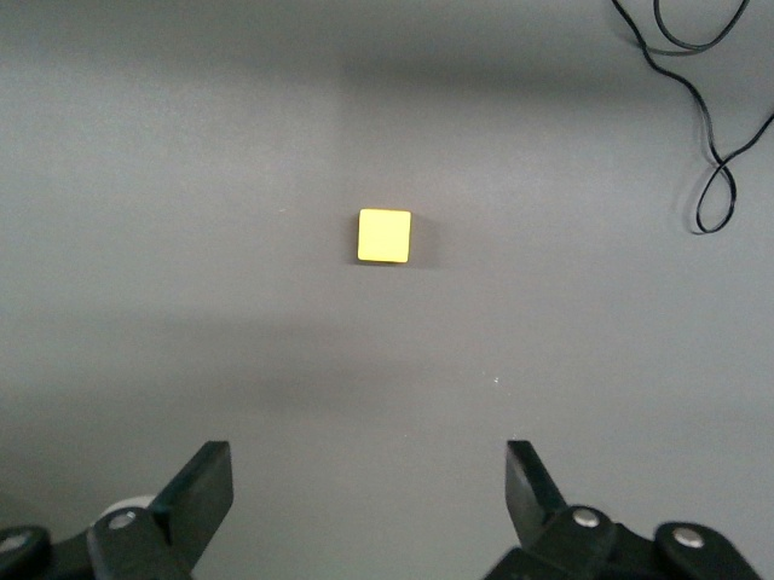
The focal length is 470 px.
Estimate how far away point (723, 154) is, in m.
0.495
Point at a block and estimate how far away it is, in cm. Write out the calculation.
Location: (385, 236)
Edges: (383, 209), (383, 264)
Span in pixels = 264 - 209 = 55 px
Real span ≈ 5.5 cm
Distance from the camera = focal length · real span / span in pixels = 470 · 5.5 / 55 = 47.0 cm
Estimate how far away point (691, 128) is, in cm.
49.2
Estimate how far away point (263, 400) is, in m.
0.557
